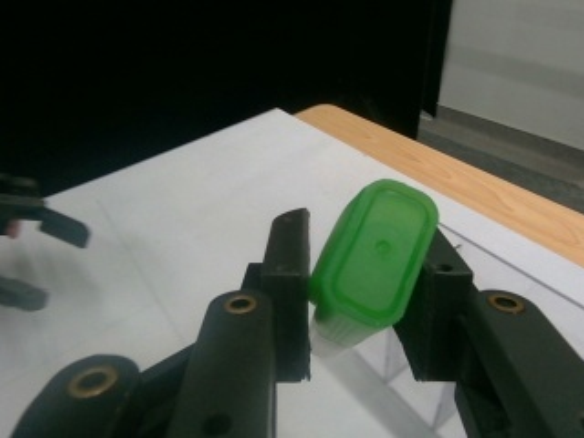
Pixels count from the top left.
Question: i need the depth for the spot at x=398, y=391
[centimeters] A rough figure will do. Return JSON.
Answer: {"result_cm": 26}

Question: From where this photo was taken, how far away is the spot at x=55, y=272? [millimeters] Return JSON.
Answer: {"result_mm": 396}

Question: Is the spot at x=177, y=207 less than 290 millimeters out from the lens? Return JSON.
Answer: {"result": false}

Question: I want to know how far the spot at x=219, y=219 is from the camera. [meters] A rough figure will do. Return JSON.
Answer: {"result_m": 0.43}

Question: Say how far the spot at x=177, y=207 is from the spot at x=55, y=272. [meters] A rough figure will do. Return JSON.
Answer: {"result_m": 0.14}

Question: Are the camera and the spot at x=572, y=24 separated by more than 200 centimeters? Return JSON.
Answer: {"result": false}

